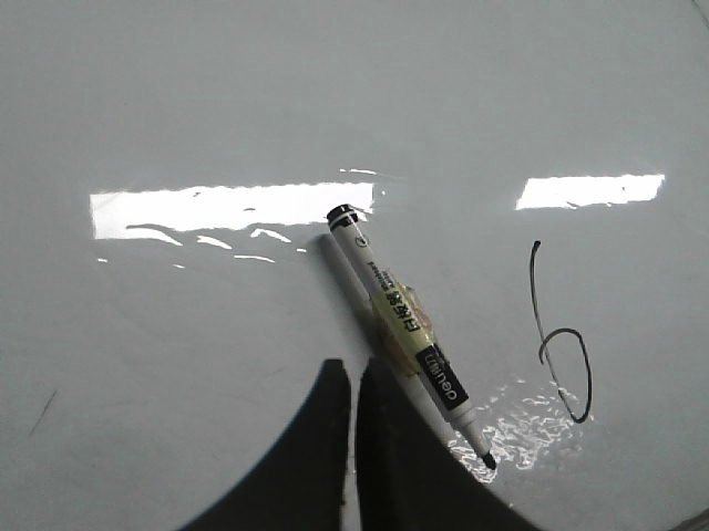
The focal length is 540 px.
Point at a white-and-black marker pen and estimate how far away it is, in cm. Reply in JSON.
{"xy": [394, 304], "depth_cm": 25.2}
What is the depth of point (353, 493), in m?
0.107
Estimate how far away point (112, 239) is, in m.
0.241
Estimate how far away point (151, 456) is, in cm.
21.1
